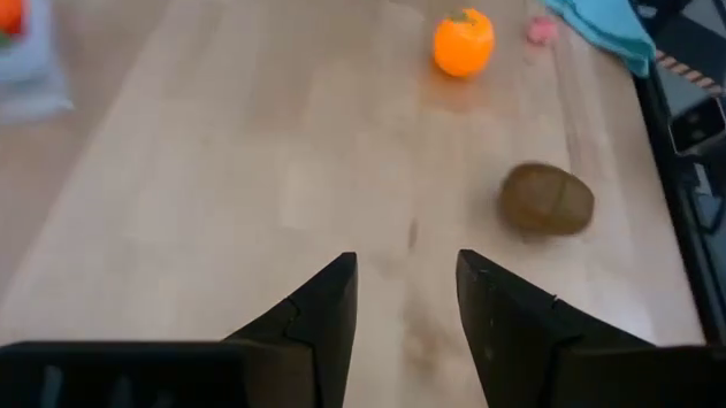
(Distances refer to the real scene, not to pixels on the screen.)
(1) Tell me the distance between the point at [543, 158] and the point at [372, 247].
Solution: 17.9 cm
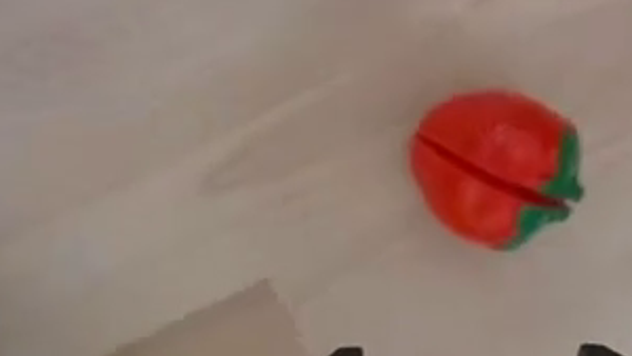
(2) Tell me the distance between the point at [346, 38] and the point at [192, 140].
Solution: 5.4 cm
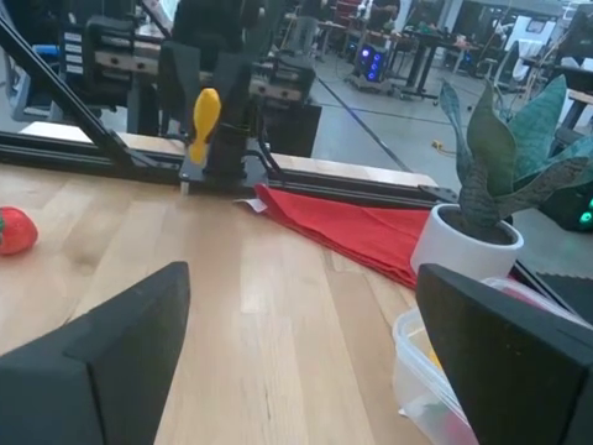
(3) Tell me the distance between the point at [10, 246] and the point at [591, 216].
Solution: 342.4 cm
